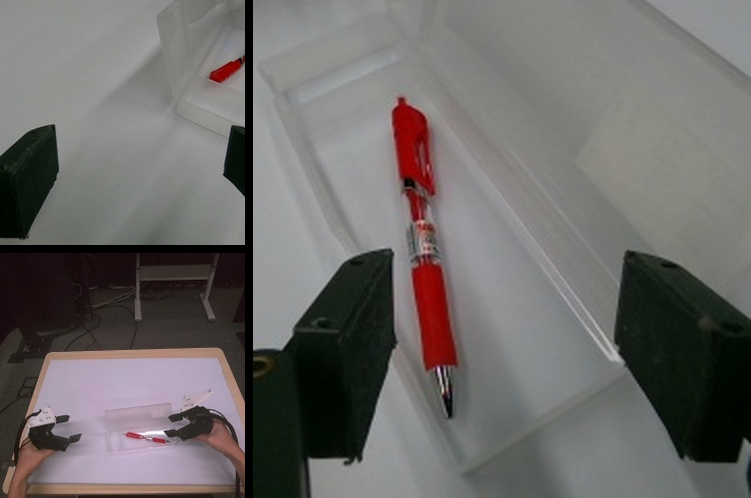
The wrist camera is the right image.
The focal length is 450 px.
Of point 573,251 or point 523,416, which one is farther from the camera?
point 573,251

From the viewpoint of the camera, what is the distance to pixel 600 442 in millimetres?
146

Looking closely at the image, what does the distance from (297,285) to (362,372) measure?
11.5cm

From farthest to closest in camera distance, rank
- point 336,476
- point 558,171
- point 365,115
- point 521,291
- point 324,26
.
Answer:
1. point 324,26
2. point 365,115
3. point 558,171
4. point 521,291
5. point 336,476

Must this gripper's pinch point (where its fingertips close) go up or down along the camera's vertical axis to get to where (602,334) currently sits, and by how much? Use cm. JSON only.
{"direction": "down", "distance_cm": 2.2}

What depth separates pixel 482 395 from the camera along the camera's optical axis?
0.154 m

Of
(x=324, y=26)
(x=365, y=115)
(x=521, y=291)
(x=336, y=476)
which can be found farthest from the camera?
(x=324, y=26)

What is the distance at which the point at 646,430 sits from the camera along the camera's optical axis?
148 mm

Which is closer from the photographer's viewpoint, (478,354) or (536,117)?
(478,354)

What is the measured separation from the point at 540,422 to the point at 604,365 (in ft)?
0.096

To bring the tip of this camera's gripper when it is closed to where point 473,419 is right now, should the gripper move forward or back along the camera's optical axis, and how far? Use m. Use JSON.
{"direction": "forward", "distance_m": 0.037}

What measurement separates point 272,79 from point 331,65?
32 mm

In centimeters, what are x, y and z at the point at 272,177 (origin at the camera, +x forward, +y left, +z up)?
(20.3, 10.8, 3.4)

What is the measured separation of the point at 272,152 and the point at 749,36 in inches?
9.46

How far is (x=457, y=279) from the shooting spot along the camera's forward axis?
175 mm

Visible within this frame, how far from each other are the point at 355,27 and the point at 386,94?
0.057m

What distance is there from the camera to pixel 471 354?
161 mm

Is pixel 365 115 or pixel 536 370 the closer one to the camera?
pixel 536 370

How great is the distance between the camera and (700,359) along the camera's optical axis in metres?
0.075

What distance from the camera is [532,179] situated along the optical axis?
0.195m

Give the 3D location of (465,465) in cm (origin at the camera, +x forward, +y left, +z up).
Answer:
(14.2, 1.2, -6.9)

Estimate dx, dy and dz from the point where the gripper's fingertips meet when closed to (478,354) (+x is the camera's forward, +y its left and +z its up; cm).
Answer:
(4.8, 0.7, -2.9)

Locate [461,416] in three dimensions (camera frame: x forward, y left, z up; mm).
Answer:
(151, 14, -56)

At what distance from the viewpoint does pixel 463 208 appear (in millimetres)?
190

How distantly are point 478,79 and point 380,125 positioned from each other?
0.178 feet

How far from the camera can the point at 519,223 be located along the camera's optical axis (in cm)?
18.6

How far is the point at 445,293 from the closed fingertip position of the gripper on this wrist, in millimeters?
55
